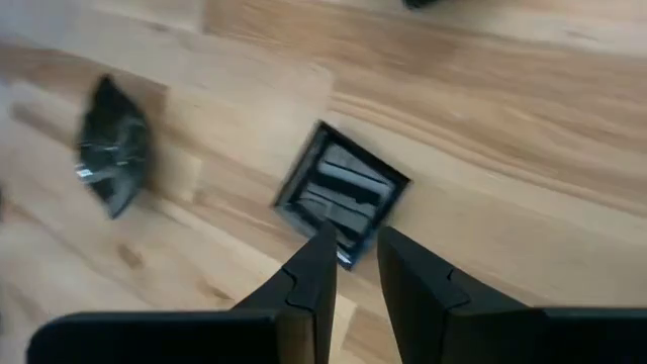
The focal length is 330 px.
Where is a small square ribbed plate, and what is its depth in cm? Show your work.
Position in the image: (344, 195)
Edge pixels: (309, 236), (365, 149)
Span in the image = sqrt((365 - 309)**2 + (236 - 149)**2) = 103 px
Physical span ~ 6.1 cm
Depth = focal length * physical span / span in the image = 330 * 6.1 / 103 = 19.5 cm
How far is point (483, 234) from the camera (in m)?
0.167
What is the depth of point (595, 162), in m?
0.146
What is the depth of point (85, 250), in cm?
31.1
